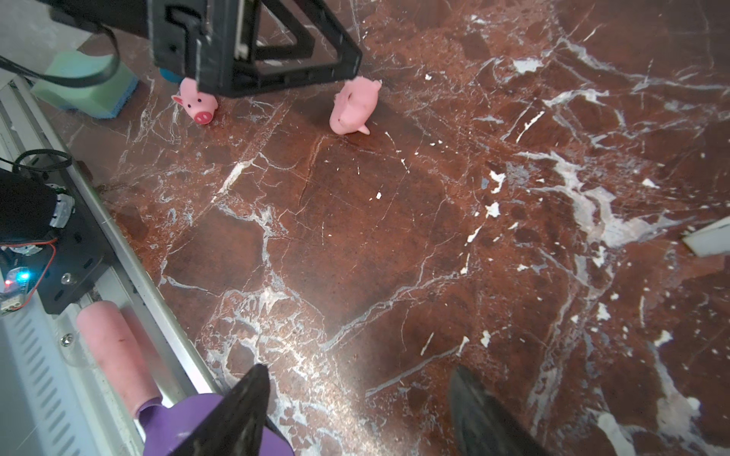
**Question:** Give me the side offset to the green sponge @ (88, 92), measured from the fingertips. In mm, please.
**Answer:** left: 296

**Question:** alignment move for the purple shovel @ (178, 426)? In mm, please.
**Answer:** left: 108; down: 86

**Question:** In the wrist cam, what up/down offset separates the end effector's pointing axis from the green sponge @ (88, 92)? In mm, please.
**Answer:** up: 87

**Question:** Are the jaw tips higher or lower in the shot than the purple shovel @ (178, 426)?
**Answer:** higher

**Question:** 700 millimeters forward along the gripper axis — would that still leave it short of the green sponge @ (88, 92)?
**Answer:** no

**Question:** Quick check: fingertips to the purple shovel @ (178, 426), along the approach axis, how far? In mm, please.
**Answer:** 30

